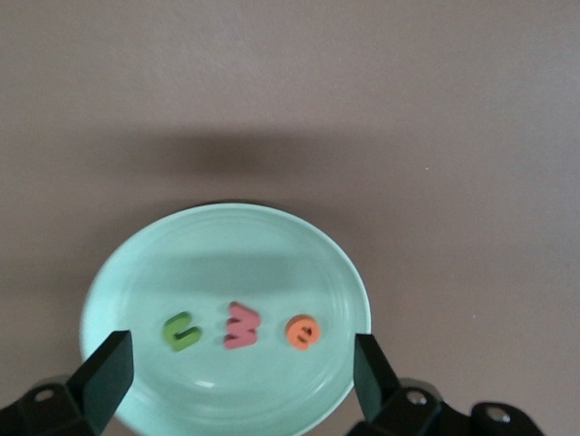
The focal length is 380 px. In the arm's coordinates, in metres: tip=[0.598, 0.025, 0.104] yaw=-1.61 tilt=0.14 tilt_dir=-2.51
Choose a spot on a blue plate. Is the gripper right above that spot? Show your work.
Blue plate: pixel (203, 258)
Where the gripper would land: (241, 255)
Gap right in the image ~ -0.027 m
Gap up in the image ~ -0.001 m
Image right, in the arm's axes = (cos(yaw), sin(yaw)) = (cos(-1.61), sin(-1.61)) = (-0.039, -0.999)
Image up, in the arm's axes = (-sin(yaw), cos(yaw)) = (0.999, -0.039)
Move = gap right * image right + gap up * image up = -0.027 * (-0.039, -0.999) + (-0.001) * (0.999, -0.039) = (0.000, 0.027) m
Target = tip + move = (0.598, 0.025) + (0.000, 0.027) = (0.598, 0.052) m
Distance to move = sqrt(0.000**2 + 0.027**2) = 0.027 m
Lined up (within 0.02 m)? 0.027 >= 0.02, so no
